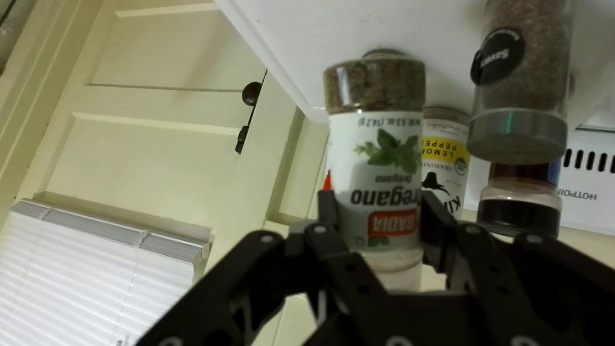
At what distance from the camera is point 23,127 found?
112.3cm

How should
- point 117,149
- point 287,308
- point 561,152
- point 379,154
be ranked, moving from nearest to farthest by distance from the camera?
point 379,154, point 561,152, point 287,308, point 117,149

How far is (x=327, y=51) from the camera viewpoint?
30.4 cm

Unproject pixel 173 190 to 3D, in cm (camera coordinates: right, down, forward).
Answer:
(-34.1, 4.1, 88.5)

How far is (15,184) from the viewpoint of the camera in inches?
43.96

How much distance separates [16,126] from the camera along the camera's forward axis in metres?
1.110

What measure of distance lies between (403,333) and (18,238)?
1.272 meters

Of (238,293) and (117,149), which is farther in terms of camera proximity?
(117,149)

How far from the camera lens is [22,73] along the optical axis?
3.642 feet

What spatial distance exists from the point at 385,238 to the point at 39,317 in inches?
42.26

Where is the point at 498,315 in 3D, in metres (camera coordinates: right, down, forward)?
(0.041, 0.031, 0.077)

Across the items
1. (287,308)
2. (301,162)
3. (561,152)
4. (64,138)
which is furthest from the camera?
(64,138)

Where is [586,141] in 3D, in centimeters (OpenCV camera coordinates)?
(31.3, -3.7, 39.9)

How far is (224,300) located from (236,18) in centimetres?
25.9

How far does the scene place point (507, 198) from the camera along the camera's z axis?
0.240m

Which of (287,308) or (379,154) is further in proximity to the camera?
(287,308)

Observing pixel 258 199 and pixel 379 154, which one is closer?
pixel 379 154

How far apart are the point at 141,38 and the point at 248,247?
1211 mm

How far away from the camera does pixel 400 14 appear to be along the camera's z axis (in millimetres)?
238

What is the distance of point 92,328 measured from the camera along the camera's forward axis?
80.2cm

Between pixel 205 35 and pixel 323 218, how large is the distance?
3.278ft

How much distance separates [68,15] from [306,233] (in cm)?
141.5

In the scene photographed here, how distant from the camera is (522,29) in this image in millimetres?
179
